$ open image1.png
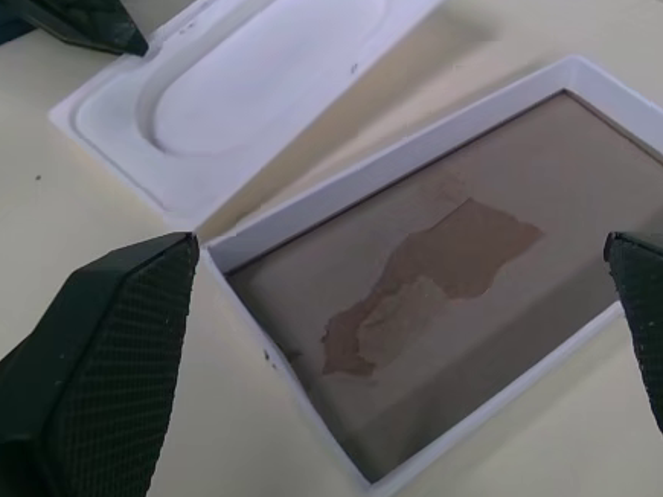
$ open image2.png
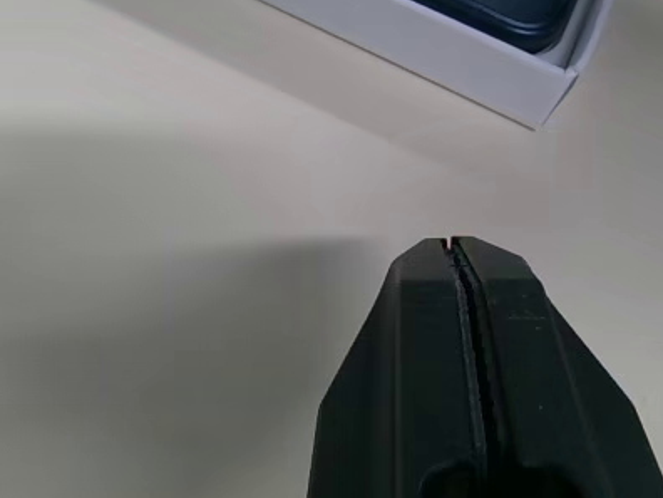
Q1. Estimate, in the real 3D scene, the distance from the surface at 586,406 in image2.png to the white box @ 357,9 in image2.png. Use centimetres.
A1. 10.9 cm.

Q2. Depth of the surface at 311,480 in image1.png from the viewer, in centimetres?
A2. 16.4 cm.

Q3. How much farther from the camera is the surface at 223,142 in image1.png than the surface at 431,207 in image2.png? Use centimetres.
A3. 9.5 cm.

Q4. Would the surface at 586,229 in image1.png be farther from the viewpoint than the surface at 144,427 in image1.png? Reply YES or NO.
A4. YES.

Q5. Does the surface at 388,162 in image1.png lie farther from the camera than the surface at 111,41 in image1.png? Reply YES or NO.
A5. NO.

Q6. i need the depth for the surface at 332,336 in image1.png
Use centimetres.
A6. 18.8 cm.

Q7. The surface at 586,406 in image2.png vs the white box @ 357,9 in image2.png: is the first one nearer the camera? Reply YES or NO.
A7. YES.

